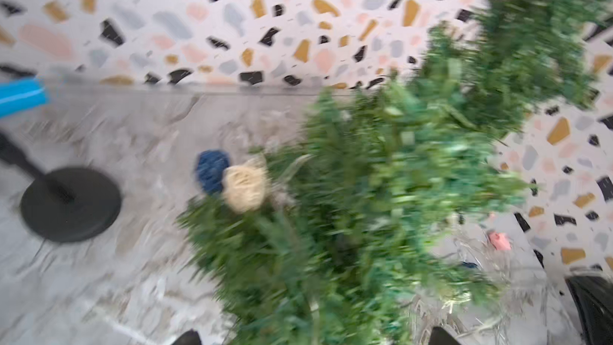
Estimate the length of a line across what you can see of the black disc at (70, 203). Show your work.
Real size: about 10.8 cm
Edges: (68, 167), (73, 241)
Size in the image = sqrt((73 - 68)^2 + (241 - 167)^2) = 74 px
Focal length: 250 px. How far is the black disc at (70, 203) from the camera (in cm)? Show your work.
Distance from the camera = focal length * real size / size in the image = 250 * 10.8 / 74 = 36.5 cm
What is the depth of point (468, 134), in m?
0.111
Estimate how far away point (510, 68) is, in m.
0.228
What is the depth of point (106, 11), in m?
0.381
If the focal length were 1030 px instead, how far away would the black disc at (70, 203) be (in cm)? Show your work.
Distance from the camera = focal length * real size / size in the image = 1030 * 10.8 / 74 = 150.3 cm
